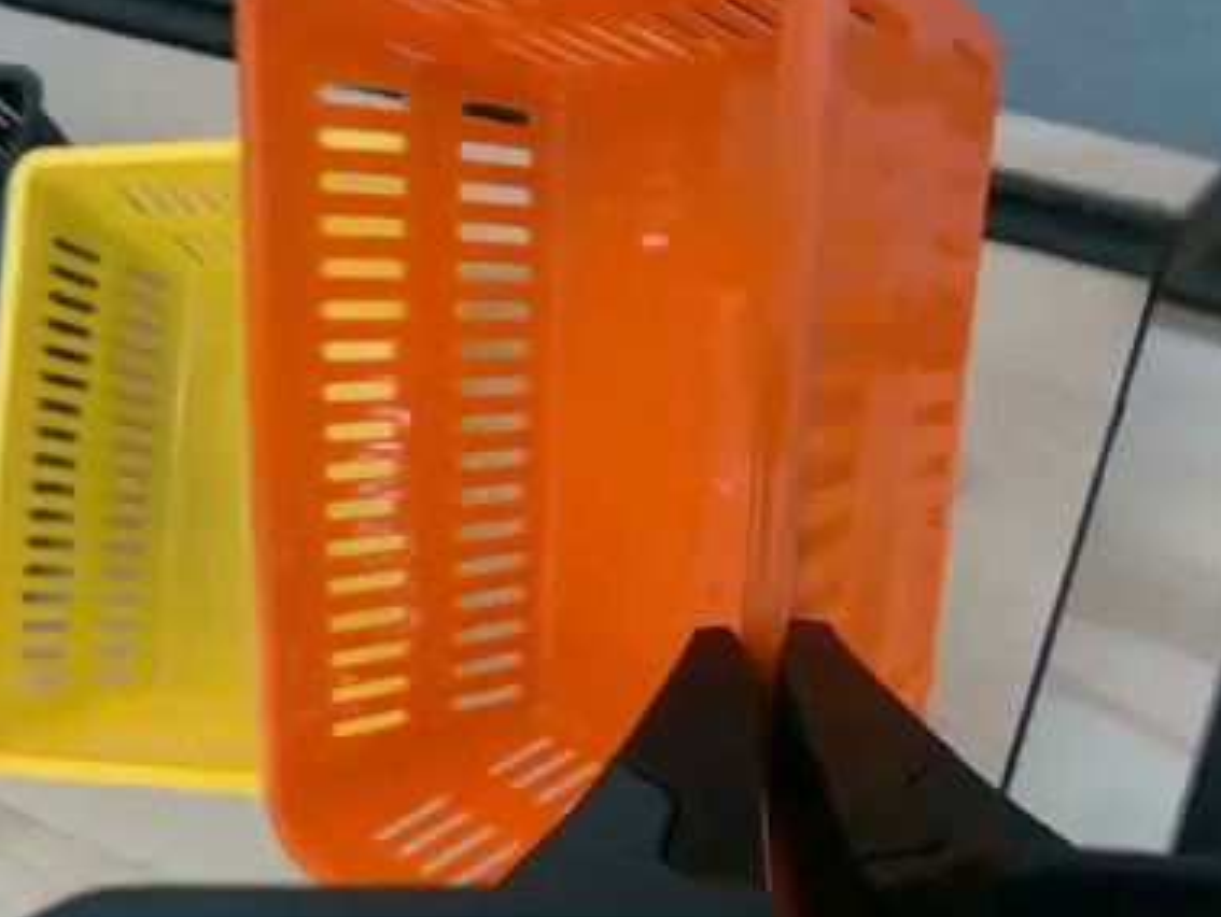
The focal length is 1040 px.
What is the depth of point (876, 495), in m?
0.130
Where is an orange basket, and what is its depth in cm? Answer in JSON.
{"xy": [621, 117], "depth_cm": 17.9}
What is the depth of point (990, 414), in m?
0.272
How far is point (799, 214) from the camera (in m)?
0.096
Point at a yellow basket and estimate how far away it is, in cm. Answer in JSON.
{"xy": [111, 669], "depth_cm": 29.1}
